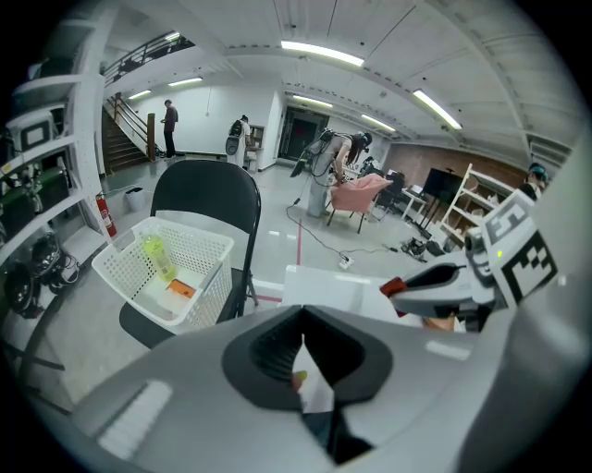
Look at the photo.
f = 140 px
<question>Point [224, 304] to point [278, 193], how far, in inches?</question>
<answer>About 95 in.</answer>
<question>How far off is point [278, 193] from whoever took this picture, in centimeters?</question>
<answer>About 256 cm.</answer>
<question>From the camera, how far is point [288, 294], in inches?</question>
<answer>About 18 in.</answer>
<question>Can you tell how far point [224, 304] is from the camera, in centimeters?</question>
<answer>About 39 cm.</answer>
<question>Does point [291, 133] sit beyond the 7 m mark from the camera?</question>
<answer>Nope.</answer>
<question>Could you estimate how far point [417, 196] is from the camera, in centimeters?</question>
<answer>About 325 cm.</answer>
